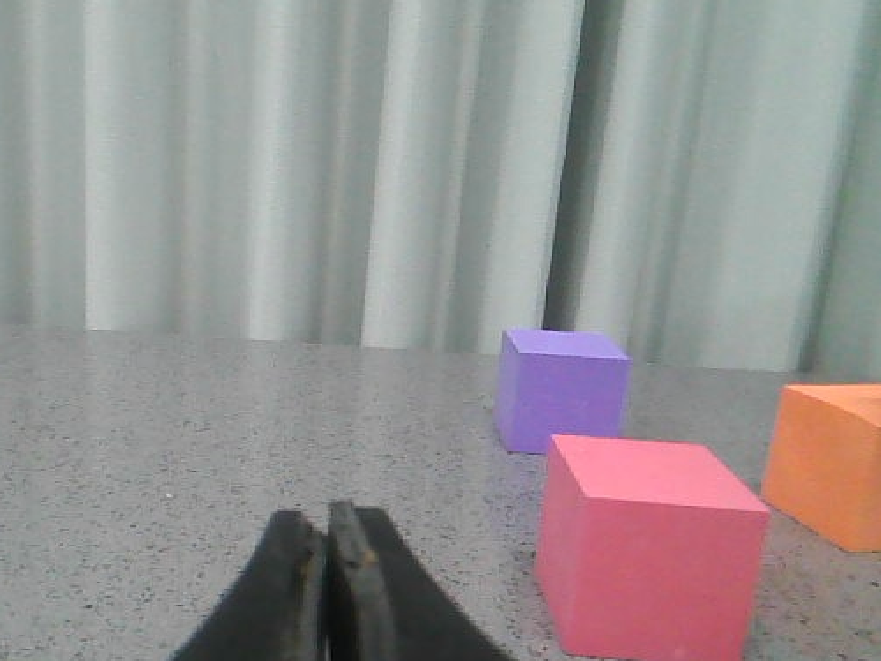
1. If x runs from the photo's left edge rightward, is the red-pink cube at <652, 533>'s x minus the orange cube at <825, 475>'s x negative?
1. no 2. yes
2.
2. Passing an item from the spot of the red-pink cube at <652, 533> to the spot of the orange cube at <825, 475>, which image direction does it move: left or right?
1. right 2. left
1.
